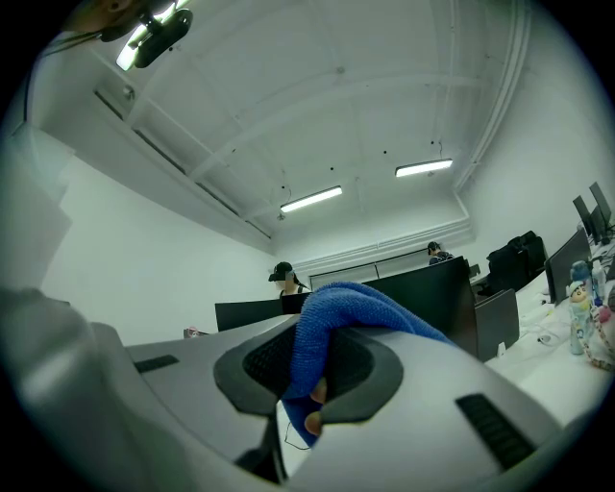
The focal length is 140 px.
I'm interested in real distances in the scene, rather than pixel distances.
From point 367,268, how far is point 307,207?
83.81 inches

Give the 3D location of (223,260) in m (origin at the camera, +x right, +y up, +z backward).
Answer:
(-1.586, -0.287, -2.363)

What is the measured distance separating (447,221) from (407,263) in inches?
54.15

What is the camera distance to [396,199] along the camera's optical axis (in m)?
3.25

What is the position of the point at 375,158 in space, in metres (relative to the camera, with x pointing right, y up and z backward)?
(1.206, 1.660, -2.414)

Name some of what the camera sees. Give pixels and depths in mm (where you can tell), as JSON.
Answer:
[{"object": "cloth", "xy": [351, 304]}, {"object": "monitor", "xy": [437, 293], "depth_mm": 322}]

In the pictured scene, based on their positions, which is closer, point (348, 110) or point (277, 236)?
point (348, 110)

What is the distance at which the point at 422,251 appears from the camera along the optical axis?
3.07 m

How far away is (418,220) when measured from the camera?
9.602 feet

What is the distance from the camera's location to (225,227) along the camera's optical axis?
281.0 centimetres

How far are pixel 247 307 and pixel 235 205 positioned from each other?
9.801 ft

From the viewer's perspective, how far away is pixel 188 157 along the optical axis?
6.115ft

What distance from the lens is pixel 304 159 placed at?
7.825 ft

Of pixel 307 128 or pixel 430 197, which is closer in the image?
pixel 307 128

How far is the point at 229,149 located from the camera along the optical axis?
1.82 meters

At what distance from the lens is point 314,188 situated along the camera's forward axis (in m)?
2.85

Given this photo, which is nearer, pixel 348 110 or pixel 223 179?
pixel 348 110

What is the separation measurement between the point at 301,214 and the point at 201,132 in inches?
107.70
